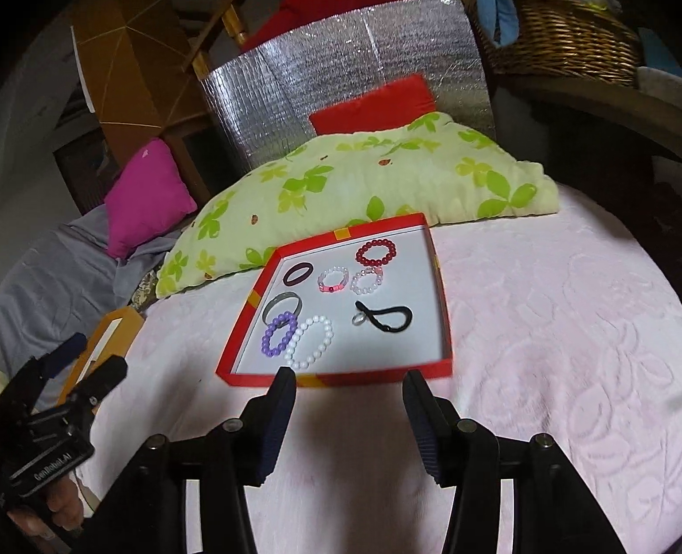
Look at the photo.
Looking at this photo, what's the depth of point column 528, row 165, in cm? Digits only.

35.9

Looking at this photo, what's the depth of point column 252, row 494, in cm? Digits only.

18.7

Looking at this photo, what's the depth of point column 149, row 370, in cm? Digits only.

39.5

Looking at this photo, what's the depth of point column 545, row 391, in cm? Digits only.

17.7

